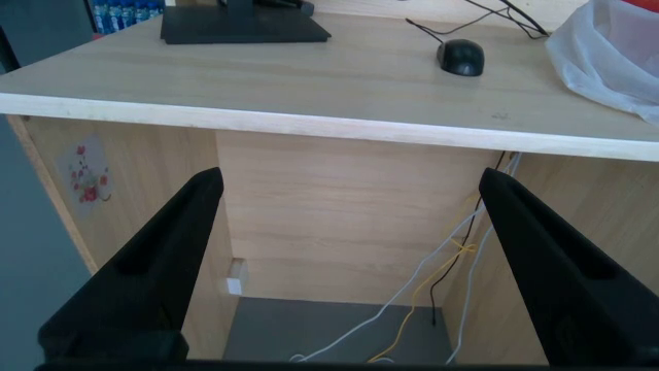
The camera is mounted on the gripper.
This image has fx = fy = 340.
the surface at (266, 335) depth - 105.8 cm.
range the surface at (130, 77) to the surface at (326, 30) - 32.0 cm.
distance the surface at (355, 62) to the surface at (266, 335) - 93.5 cm.
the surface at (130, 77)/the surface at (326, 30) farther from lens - The surface at (326, 30).
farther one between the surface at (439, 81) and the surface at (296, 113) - The surface at (439, 81).
